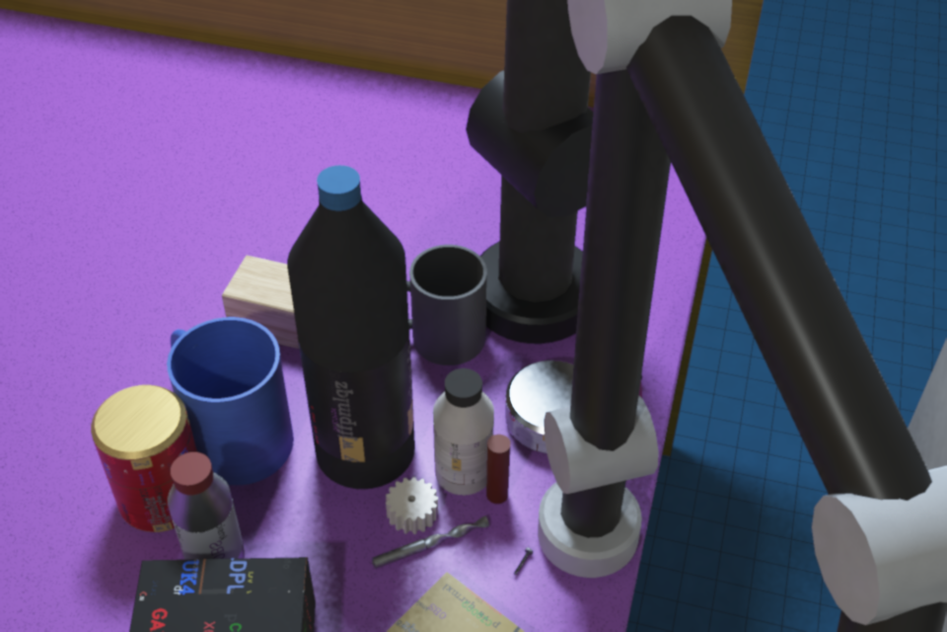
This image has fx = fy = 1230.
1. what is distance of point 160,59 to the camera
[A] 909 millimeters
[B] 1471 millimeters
B
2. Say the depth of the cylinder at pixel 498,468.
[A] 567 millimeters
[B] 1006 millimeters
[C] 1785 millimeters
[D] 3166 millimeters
B
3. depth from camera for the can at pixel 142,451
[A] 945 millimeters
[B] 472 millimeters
A
